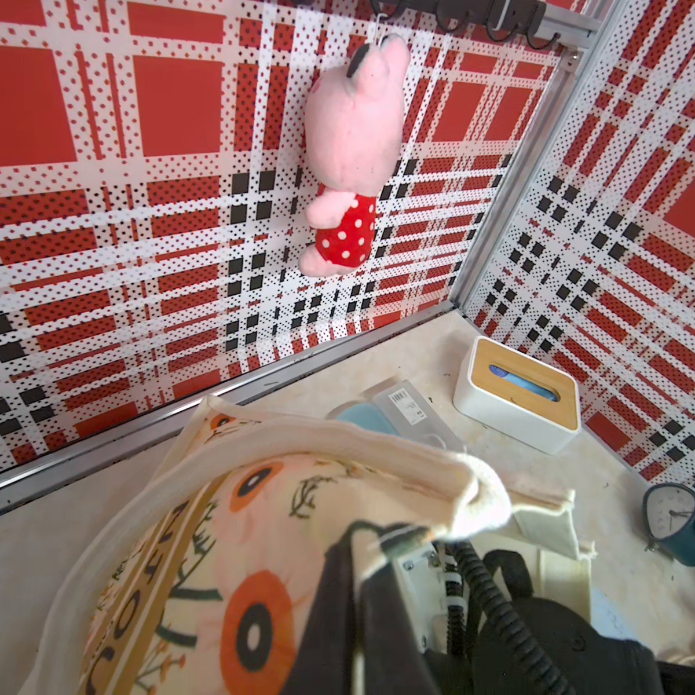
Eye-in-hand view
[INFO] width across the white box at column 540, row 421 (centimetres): 13.2
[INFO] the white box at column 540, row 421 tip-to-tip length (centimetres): 19.1
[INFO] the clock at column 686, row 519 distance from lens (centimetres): 50.9
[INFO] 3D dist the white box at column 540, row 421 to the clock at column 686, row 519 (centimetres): 20.4
